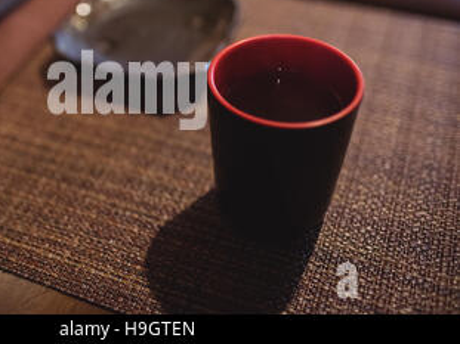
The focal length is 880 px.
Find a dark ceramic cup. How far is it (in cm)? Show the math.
Location: (275, 149)
Edge pixels: (266, 238), (292, 36)
Span in pixels = √((292 − 266)² + (238 − 36)²) = 204 px
Physical span ≈ 9.6 cm
Depth = focal length × physical span ÷ span in pixels = 880 × 9.6 ÷ 204 = 41.4 cm
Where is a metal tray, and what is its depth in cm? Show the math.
Location: (147, 22)
Edge pixels: (53, 34), (237, 18)
Span in pixels = √((237 − 53)² + (34 − 18)²) = 185 px
Physical span ≈ 11.8 cm
Depth = focal length × physical span ÷ span in pixels = 880 × 11.8 ÷ 185 = 56.1 cm
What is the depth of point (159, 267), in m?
0.436
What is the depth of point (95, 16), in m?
0.578
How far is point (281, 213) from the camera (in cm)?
42.5
